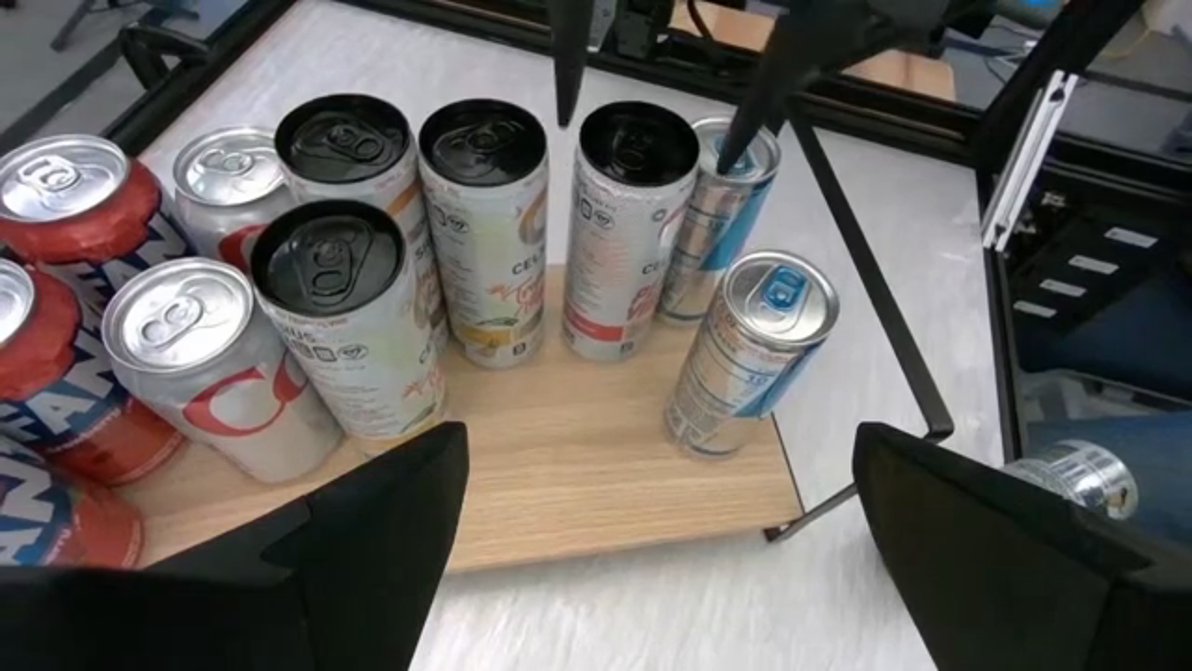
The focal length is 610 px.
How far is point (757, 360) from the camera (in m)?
0.270
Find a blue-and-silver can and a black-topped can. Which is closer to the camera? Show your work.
Blue-and-silver can: pixel (768, 325), depth ≈ 25.8 cm
Black-topped can: pixel (332, 263), depth ≈ 22.0 cm
Compare the depths: 22.0 < 25.8
Closer to the camera: black-topped can
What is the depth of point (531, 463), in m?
0.345
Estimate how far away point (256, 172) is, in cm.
28.1
